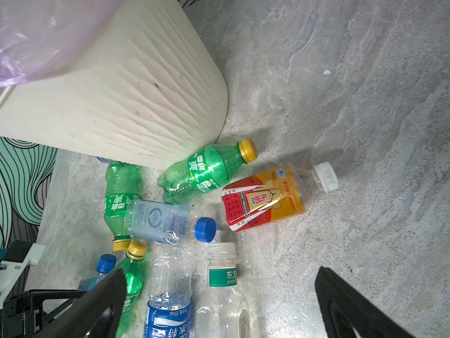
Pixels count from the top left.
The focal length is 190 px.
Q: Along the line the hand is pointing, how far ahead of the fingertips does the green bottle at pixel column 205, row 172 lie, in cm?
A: 17 centimetres
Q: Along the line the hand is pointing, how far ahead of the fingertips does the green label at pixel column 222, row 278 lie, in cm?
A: 10 centimetres
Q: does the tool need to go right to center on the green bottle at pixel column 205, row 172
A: No
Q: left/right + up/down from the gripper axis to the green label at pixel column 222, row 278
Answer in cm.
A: Right 1 centimetre, down 14 centimetres
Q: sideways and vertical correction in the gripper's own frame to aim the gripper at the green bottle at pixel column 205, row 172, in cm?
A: Left 2 centimetres, down 4 centimetres
